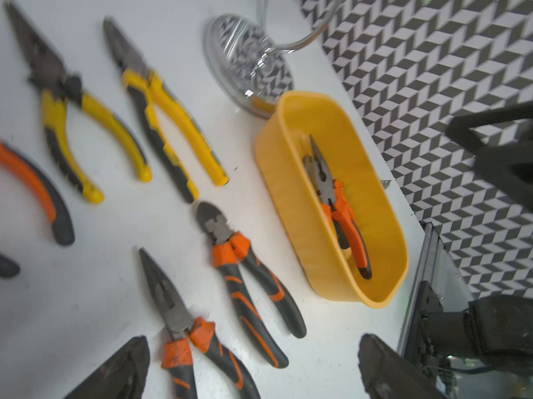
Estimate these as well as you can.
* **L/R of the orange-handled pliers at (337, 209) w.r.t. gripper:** right
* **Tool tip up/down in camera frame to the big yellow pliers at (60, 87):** up
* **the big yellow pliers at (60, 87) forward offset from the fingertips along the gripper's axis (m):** 0.132
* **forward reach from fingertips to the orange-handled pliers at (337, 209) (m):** 0.207
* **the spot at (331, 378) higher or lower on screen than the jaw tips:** lower
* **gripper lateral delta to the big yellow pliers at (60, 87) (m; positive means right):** -0.140
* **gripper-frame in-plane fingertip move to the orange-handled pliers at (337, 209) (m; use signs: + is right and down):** (0.128, 0.043)
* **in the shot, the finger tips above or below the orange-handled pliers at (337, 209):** below
